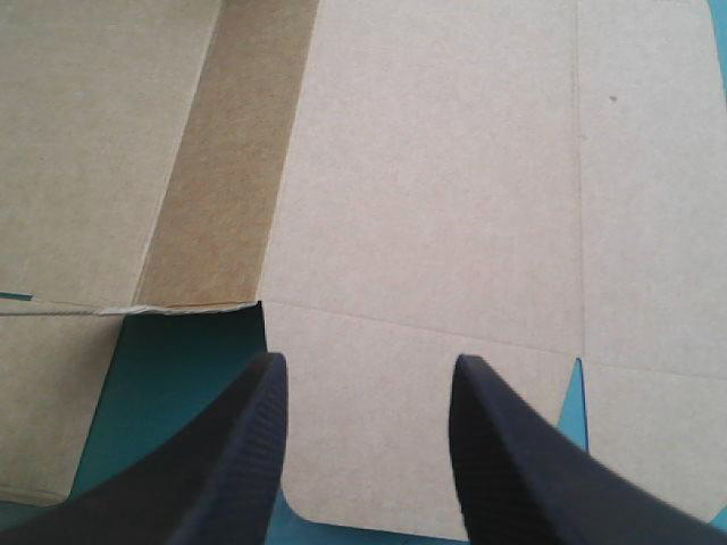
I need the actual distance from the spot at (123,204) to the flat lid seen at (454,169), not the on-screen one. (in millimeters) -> Approx. 216 millimetres
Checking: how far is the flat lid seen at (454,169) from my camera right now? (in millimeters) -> Approx. 370 millimetres
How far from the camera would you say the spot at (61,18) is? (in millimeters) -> Approx. 428 millimetres
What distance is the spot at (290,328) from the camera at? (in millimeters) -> Approx. 299 millimetres
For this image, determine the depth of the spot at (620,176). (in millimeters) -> Approx. 364 millimetres
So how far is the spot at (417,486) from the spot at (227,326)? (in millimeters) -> Approx. 139 millimetres
